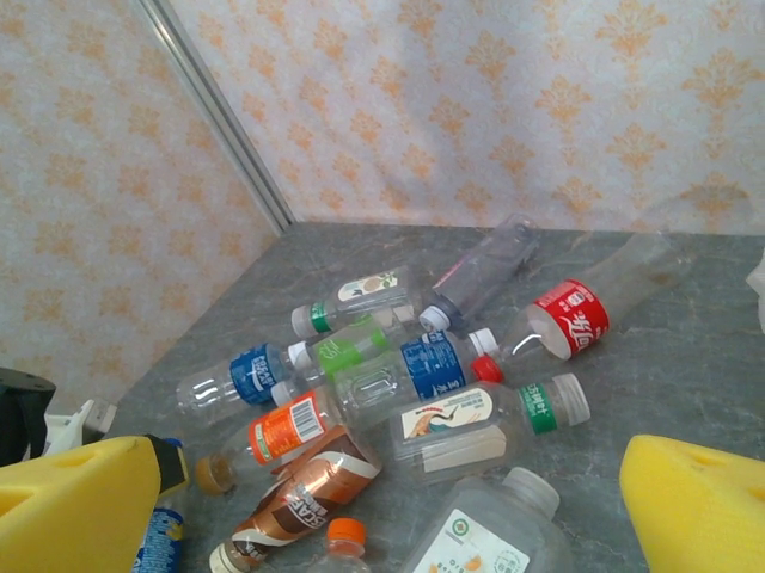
distance from the bottle @ (479, 275) to the red cap @ (487, 370) is roughly 5 inches
The span of the bottle @ (479, 275) from edge to edge is 2 inches.
Of the two, the red cap @ (487, 370) and the bottle @ (479, 275), the one nearest the camera is the red cap.
